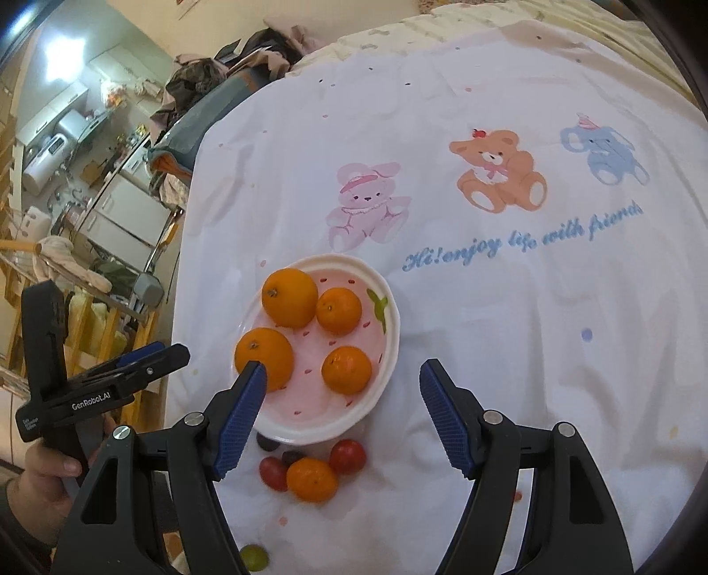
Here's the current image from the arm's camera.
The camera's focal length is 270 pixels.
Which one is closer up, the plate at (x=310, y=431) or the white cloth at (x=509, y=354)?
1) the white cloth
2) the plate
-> 1
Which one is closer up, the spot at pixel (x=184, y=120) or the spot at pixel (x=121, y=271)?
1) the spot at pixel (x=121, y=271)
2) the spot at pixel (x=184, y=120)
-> 2
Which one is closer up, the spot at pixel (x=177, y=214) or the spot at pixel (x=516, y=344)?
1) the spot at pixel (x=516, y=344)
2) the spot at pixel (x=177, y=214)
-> 1
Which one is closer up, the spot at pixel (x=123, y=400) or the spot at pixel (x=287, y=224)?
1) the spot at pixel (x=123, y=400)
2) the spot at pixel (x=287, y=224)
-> 1
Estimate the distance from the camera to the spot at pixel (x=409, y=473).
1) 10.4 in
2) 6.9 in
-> 2
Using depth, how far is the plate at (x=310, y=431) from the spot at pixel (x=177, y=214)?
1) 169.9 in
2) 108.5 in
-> 2
